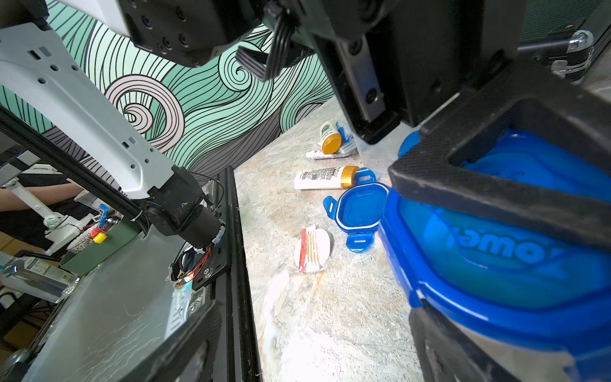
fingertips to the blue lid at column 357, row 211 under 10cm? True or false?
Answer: false
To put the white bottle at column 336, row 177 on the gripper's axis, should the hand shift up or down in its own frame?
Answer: down
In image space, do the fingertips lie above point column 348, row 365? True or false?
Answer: true
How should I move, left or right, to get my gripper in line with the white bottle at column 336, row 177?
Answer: right
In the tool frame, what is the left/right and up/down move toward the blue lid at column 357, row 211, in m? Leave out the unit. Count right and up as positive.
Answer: [0.064, -0.077]
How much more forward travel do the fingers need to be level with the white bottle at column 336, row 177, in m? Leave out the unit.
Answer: 0.261
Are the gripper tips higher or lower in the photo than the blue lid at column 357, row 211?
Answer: lower
